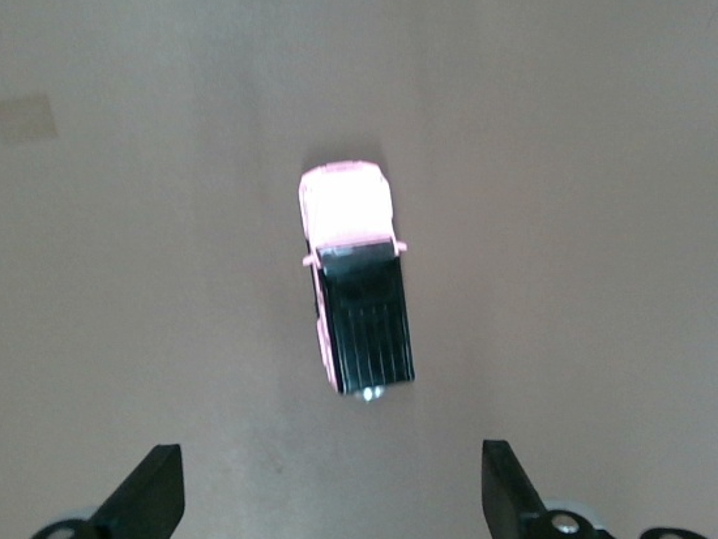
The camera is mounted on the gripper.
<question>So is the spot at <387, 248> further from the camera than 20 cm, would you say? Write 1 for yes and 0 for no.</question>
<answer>1</answer>
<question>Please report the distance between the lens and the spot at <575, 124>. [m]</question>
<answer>The distance from the camera to the spot at <575, 124> is 0.316 m.</answer>
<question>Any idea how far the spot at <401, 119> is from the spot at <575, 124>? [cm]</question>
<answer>The direct distance between the spot at <401, 119> and the spot at <575, 124> works out to 11.3 cm.</answer>
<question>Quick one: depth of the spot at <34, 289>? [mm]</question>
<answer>The distance from the camera to the spot at <34, 289> is 287 mm.</answer>
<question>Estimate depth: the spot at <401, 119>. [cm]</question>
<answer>From the viewpoint of this photo, the spot at <401, 119> is 30.0 cm away.</answer>
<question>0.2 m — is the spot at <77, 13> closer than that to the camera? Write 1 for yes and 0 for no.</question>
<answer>0</answer>
